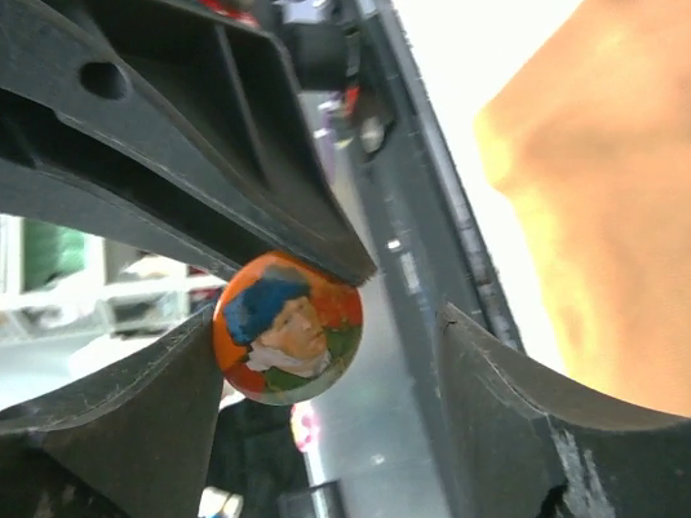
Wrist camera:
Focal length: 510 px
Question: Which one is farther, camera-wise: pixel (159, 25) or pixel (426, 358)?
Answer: pixel (426, 358)

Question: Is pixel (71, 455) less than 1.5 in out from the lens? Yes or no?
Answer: No.

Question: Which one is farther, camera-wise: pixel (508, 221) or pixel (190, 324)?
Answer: pixel (508, 221)

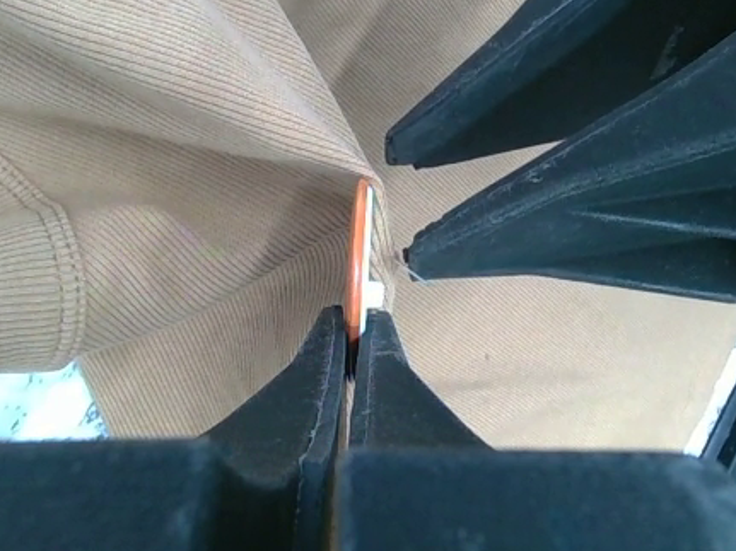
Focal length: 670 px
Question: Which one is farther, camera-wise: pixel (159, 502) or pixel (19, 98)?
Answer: pixel (19, 98)

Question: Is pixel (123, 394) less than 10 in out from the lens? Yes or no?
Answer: Yes.

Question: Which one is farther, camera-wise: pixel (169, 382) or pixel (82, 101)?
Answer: pixel (169, 382)

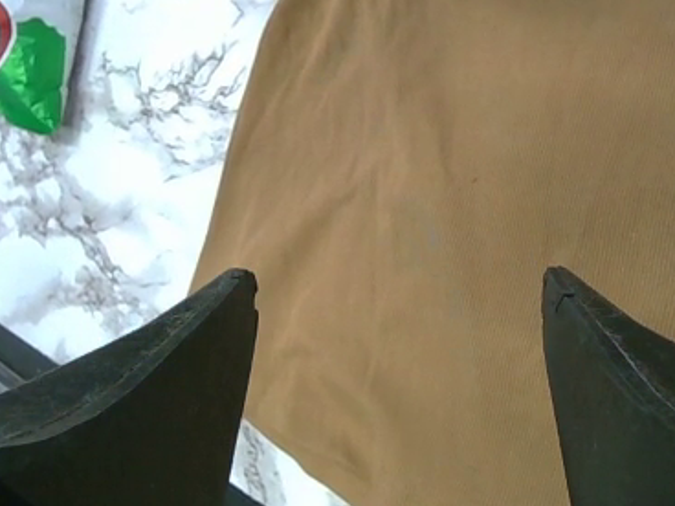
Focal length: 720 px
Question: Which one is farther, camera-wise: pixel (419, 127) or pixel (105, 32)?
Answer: pixel (105, 32)

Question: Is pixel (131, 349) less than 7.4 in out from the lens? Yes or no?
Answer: Yes.

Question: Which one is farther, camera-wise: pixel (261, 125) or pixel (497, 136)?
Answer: pixel (261, 125)

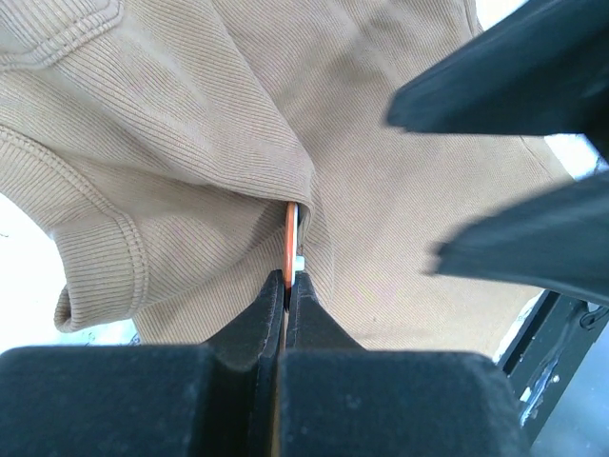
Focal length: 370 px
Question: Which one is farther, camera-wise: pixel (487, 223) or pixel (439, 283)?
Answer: pixel (439, 283)

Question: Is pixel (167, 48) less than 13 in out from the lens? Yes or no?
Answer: Yes.

